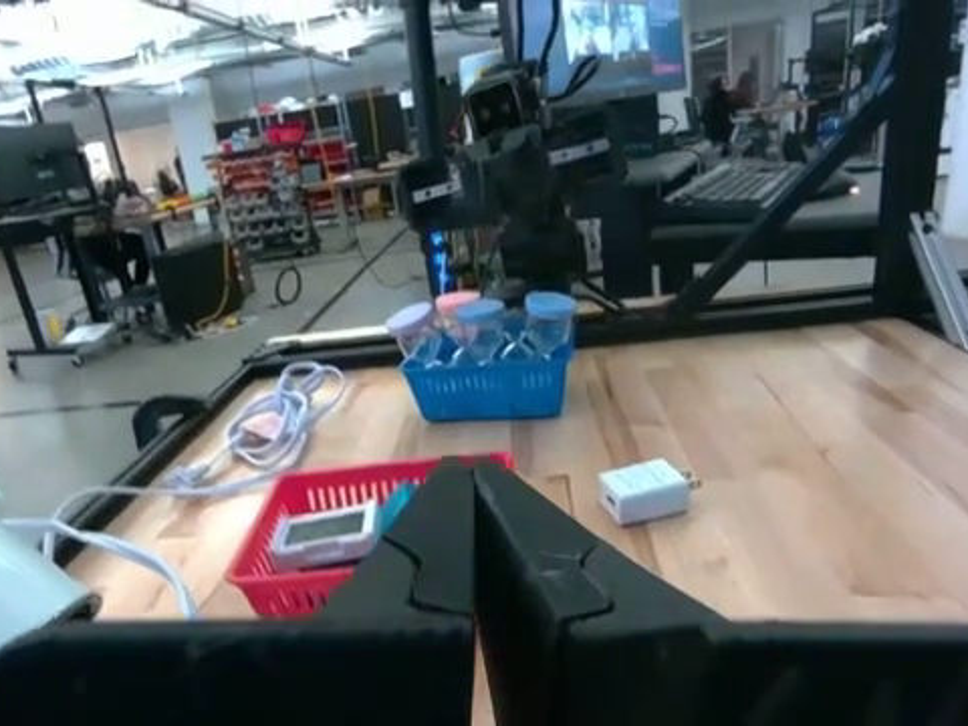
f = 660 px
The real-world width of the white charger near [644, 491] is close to 36 mm.
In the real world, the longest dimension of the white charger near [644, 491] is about 59 mm.
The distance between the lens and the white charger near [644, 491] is 413 mm.
